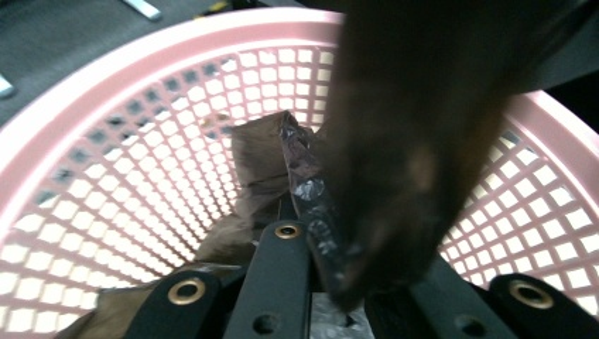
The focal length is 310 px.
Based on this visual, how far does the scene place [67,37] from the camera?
1490mm

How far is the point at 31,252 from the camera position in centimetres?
12.9

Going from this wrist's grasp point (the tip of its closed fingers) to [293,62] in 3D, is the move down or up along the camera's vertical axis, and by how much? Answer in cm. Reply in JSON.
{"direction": "up", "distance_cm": 7.5}

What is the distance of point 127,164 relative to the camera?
175 mm

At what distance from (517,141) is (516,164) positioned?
0.045 feet

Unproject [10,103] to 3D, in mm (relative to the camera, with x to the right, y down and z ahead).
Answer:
(-1185, -271, 1250)

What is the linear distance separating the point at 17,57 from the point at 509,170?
1.93m

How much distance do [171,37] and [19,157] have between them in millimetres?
89

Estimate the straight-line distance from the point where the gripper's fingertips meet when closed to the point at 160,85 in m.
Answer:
0.12

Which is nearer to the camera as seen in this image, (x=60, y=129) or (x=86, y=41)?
(x=60, y=129)

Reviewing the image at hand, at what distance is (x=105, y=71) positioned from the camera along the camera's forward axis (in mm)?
148

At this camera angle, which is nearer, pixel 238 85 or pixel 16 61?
pixel 238 85

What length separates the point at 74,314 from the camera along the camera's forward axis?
0.15 metres

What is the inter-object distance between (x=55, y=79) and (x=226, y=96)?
1.57 metres

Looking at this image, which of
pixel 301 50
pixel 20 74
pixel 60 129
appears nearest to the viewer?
pixel 60 129

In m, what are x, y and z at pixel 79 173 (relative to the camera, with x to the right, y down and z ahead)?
(-0.107, 0.002, 0.148)

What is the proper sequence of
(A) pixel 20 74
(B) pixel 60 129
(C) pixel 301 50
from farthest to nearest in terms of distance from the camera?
(A) pixel 20 74, (C) pixel 301 50, (B) pixel 60 129

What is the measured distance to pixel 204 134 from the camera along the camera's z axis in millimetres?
210

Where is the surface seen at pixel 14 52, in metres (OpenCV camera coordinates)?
(-1.313, -0.539, 1.407)

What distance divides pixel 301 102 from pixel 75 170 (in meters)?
0.14

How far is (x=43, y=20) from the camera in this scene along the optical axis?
1.54m

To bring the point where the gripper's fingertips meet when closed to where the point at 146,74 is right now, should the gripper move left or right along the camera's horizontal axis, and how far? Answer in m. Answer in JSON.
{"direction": "left", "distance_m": 0.090}

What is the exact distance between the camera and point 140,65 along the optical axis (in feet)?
0.52

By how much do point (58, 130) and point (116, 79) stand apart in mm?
35

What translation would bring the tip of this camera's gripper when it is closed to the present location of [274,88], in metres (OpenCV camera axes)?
(-0.026, -0.062, 0.093)

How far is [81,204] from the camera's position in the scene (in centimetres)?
15.3
